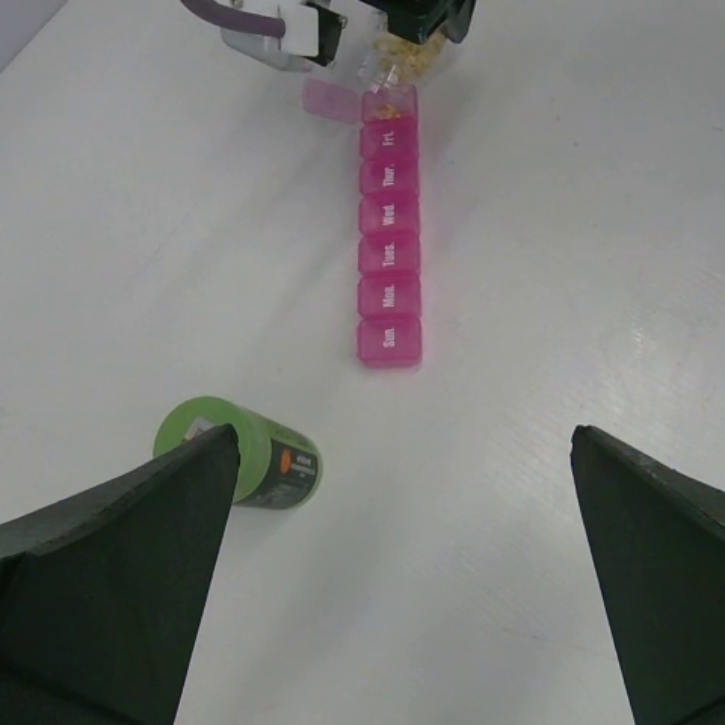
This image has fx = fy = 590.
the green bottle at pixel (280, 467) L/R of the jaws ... left
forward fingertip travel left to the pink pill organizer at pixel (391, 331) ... 6.5 inches
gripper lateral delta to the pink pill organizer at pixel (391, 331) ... 0.4 inches left
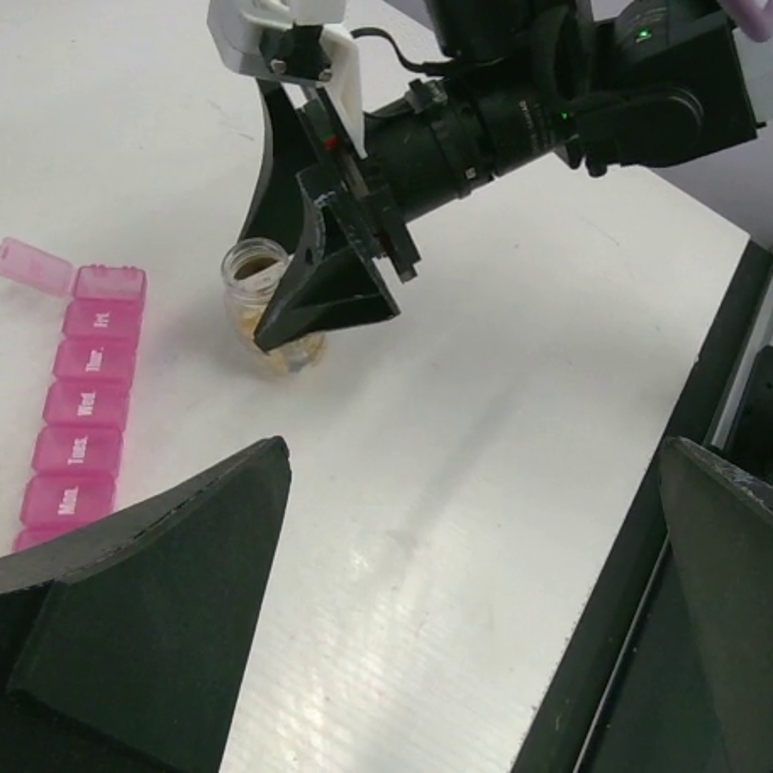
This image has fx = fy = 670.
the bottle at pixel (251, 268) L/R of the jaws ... left
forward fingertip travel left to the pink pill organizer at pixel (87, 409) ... 5.2 inches
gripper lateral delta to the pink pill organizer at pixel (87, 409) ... 8.4 inches left
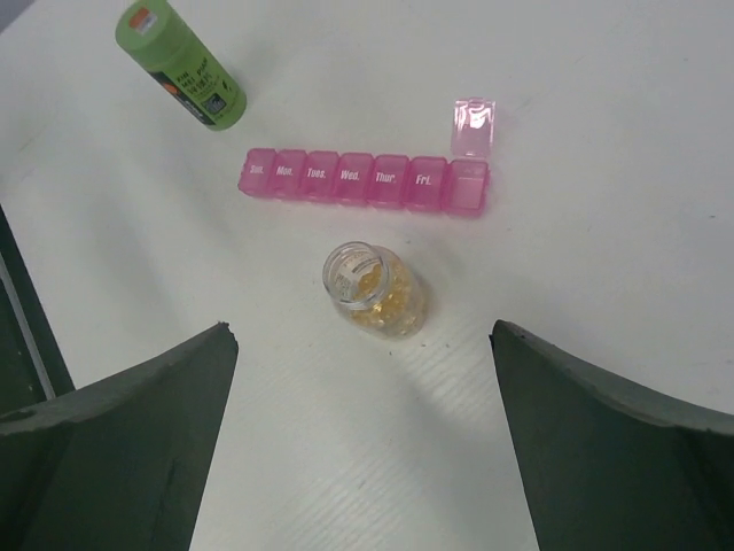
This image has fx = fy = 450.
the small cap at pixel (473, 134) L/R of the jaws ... right
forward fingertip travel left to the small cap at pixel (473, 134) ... 7.6 inches
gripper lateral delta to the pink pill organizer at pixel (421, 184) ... 1.5 inches right
